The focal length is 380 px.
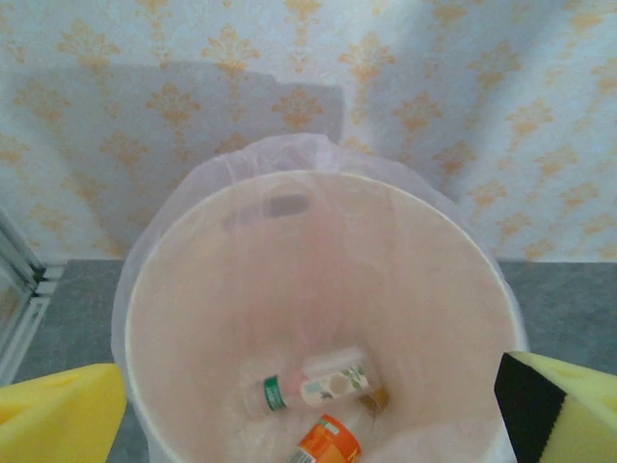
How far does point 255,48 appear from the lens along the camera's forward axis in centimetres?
38.9

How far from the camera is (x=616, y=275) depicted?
0.67 meters

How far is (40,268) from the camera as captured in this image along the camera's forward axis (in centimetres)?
62.1

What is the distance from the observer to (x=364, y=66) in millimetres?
407

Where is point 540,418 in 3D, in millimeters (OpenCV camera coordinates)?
(48, 38, 77)

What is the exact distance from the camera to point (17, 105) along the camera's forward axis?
423 mm

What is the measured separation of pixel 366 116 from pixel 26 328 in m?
0.56

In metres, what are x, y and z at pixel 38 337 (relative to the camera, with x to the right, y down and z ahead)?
(-0.377, 0.148, 0.532)

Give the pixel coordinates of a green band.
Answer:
(274, 393)

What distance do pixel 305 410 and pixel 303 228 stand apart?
224 mm

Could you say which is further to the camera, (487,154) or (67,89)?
(487,154)

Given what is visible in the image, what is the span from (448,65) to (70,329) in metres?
0.60

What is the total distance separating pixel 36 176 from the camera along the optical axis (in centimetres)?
49.6

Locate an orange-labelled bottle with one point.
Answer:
[328, 446]

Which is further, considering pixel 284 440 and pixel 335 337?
pixel 335 337

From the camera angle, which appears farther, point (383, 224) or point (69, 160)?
point (69, 160)

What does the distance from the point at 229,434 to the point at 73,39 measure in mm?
450

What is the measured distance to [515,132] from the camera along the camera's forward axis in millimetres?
476

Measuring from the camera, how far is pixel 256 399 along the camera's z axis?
44.7cm
